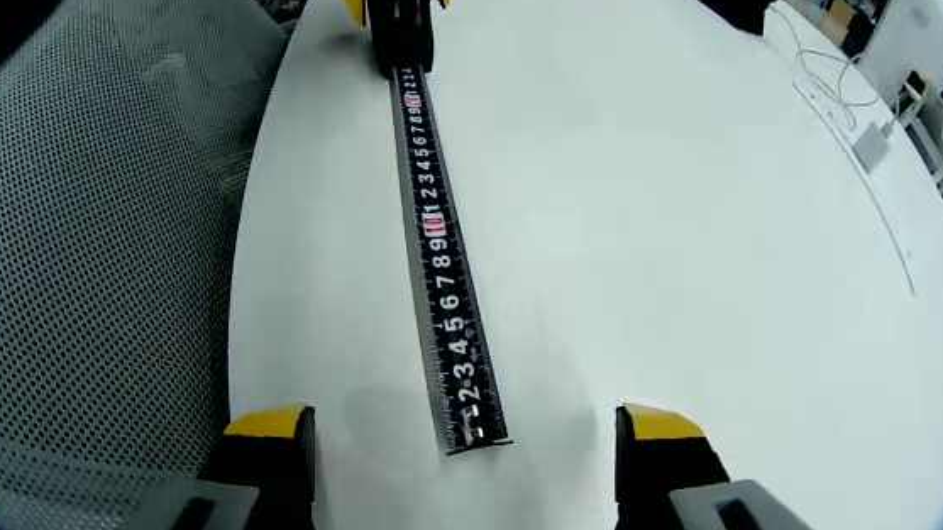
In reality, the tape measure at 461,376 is 26 mm wide.
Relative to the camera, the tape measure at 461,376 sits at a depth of 136 mm.
